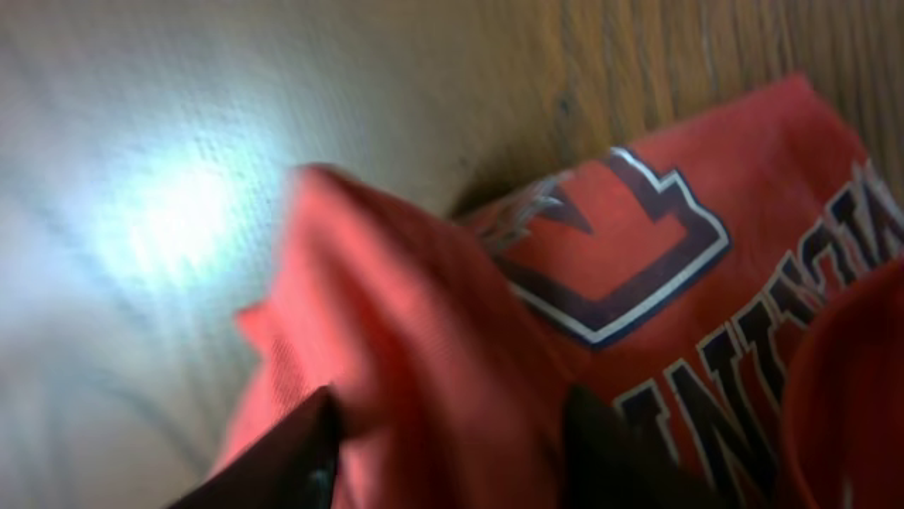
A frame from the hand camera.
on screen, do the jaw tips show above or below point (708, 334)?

Below

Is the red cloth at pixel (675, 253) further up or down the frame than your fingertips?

Up

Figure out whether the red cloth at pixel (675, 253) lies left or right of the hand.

Right

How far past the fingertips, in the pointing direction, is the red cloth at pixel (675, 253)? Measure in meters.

0.041 m

